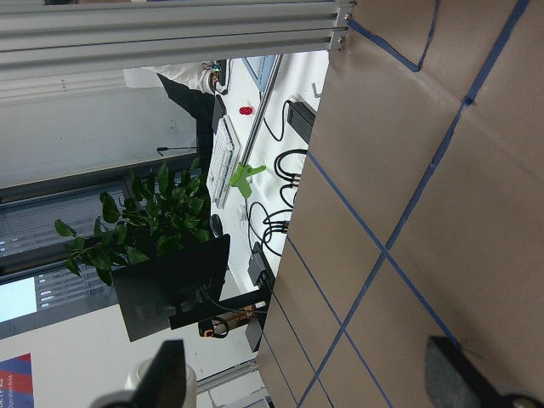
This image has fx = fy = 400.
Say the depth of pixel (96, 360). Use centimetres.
Roughly 240.7 centimetres from the viewpoint.

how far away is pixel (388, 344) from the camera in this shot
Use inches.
Around 24.8 inches.

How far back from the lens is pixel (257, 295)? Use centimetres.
It's roughly 126.1 centimetres from the lens.

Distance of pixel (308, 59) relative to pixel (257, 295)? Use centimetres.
That's roughly 75.8 centimetres.

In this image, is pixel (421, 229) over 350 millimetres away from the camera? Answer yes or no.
yes

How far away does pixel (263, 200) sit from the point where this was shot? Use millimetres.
It's roughly 1171 millimetres from the lens.

